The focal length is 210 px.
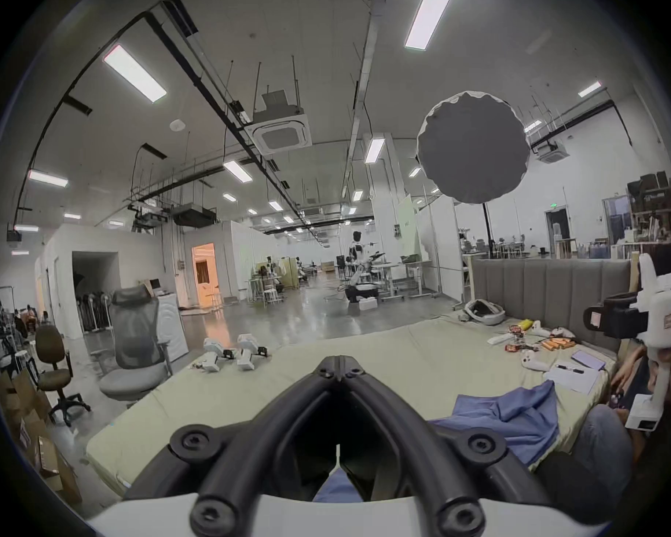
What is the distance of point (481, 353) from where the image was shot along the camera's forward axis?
71.6cm

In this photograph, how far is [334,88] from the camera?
3941mm

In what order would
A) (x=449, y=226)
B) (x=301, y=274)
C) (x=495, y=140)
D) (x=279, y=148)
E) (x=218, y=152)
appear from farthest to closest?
(x=301, y=274) → (x=218, y=152) → (x=279, y=148) → (x=449, y=226) → (x=495, y=140)

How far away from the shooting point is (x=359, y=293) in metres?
4.379

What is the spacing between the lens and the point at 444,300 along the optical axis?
133.49 inches

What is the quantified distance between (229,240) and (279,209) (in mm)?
2265

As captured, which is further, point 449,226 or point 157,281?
point 157,281

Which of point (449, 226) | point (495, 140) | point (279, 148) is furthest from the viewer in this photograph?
point (279, 148)

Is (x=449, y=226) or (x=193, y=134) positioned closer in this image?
(x=449, y=226)

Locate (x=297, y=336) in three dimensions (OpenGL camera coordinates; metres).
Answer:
(-0.555, -0.985, -2.870)

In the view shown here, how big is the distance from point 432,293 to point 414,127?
18.476ft

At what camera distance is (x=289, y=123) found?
278.7cm

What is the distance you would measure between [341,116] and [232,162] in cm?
350.9

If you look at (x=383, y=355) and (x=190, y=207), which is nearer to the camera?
(x=383, y=355)

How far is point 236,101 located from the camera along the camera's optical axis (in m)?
3.634

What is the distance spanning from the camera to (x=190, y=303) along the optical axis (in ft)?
21.329

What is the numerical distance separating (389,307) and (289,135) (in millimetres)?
3594

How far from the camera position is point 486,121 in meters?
0.848

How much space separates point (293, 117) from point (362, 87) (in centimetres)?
167.7

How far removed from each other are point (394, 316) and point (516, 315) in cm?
229.5

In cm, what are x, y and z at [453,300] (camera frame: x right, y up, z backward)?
(206.9, -55.7, -324.6)

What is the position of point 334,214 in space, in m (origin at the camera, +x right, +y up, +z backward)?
(-0.057, 2.214, -8.276)

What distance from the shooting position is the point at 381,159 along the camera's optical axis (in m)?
6.470
